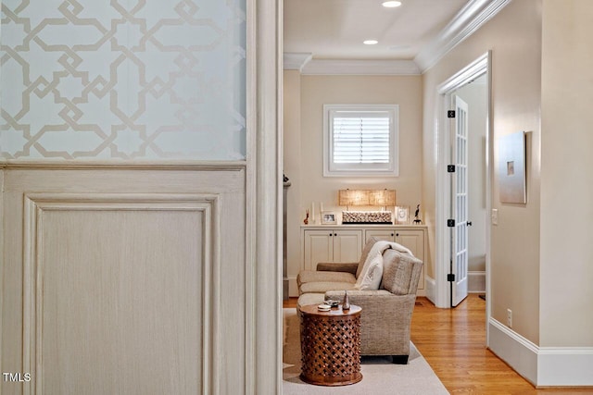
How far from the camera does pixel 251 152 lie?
186 centimetres

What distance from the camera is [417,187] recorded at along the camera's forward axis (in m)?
8.00

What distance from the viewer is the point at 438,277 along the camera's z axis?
23.3 ft

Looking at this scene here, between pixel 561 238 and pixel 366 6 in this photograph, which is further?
pixel 366 6

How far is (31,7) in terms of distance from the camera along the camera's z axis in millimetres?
1883

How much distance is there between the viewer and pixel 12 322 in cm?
189

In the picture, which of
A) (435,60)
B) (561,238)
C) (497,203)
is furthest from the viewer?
(435,60)

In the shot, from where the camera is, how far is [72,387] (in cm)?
190

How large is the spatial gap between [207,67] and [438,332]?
14.9 ft

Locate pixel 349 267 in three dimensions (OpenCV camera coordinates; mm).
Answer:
(546, 721, 6543)

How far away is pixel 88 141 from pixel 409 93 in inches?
256

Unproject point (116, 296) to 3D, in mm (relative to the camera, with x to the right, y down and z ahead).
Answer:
(-531, 292, 1883)

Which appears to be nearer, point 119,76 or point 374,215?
point 119,76

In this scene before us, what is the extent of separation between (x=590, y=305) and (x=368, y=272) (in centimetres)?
154

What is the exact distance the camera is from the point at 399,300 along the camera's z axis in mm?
4645

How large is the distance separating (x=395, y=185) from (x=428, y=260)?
3.46 ft

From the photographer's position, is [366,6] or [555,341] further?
[366,6]

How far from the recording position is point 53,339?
6.20 ft

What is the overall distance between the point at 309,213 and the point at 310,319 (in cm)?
382

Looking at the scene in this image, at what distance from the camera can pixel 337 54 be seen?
748 cm

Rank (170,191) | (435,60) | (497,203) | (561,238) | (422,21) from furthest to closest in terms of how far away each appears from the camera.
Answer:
(435,60)
(422,21)
(497,203)
(561,238)
(170,191)

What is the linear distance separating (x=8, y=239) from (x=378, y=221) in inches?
241

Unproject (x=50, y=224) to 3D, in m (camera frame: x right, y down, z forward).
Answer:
(-0.72, 0.08, 1.88)
